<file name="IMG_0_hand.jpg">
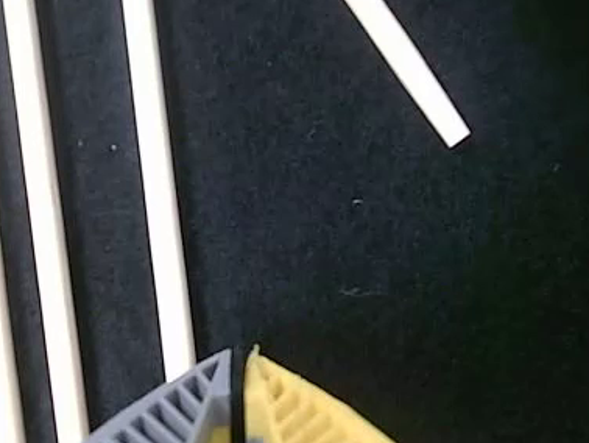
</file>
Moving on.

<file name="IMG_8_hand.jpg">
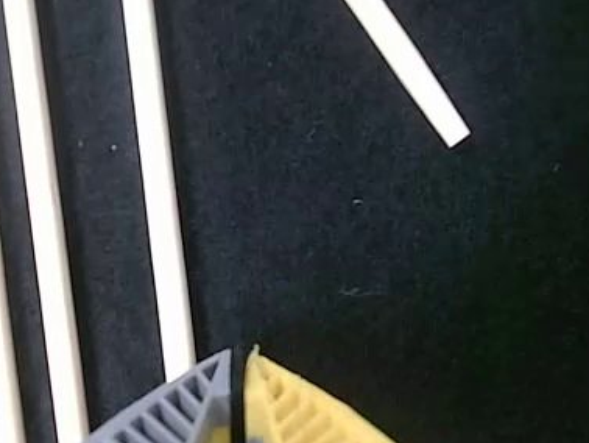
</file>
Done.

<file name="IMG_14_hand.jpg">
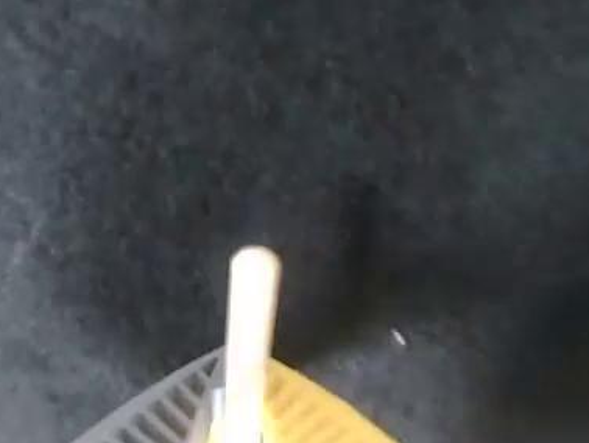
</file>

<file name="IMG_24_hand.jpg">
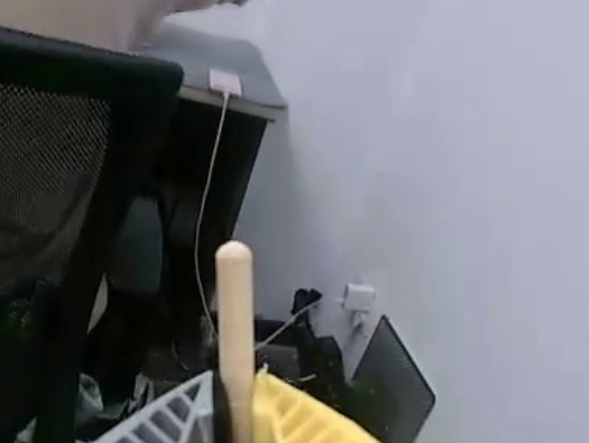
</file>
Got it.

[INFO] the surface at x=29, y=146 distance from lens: 0.581m
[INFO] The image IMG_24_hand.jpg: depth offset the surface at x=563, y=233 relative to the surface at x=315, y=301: -0.830m
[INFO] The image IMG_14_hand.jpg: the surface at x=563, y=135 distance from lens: 0.108m
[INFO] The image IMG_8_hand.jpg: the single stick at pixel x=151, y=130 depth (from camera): 0.144m
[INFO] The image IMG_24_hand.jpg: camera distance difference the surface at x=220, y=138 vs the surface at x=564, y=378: 0.715m
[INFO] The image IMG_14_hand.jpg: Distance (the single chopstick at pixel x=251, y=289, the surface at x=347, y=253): 0.017m
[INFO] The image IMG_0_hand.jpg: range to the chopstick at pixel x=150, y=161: 0.143m
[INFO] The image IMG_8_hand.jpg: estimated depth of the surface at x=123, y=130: 0.146m
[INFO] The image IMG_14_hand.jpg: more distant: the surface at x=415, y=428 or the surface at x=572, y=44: the surface at x=415, y=428
